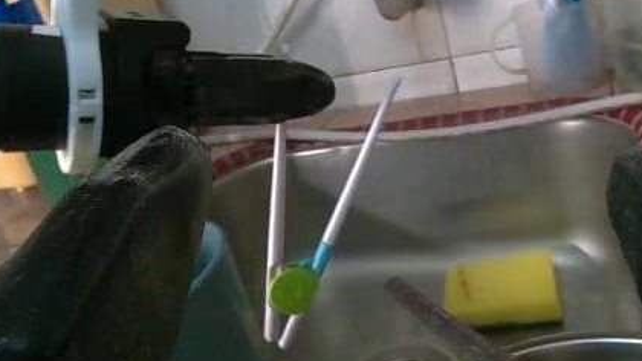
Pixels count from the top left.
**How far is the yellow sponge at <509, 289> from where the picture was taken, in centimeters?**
52.5 centimeters

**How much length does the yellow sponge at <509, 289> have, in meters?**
0.094 meters

